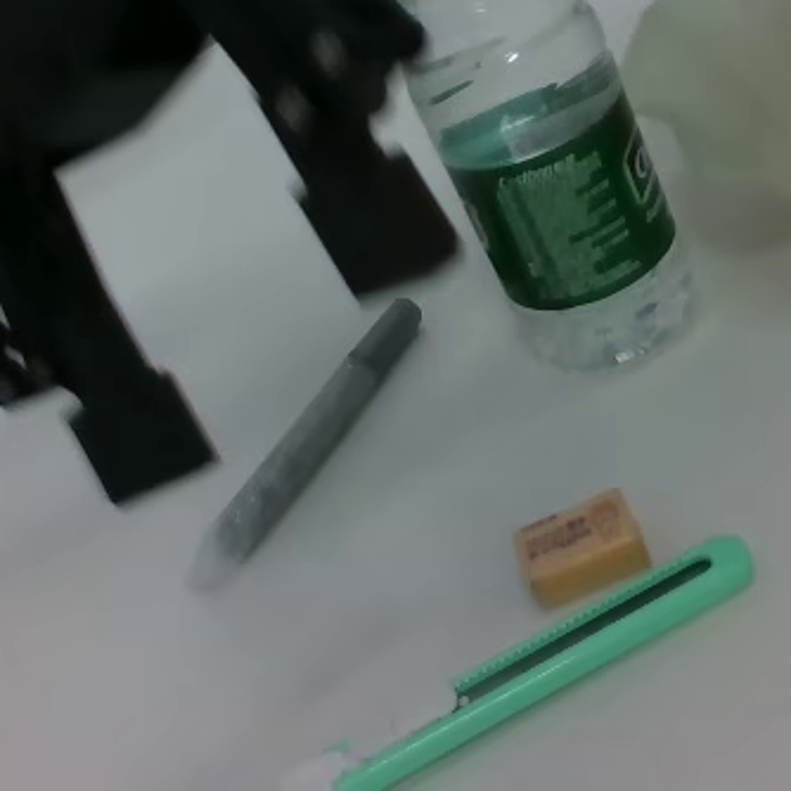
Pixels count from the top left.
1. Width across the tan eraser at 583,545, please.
Approx. 2.4 cm.
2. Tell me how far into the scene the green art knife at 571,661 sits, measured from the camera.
Approx. 35.2 cm.
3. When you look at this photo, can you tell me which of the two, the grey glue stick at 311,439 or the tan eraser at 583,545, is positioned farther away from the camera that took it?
The grey glue stick.
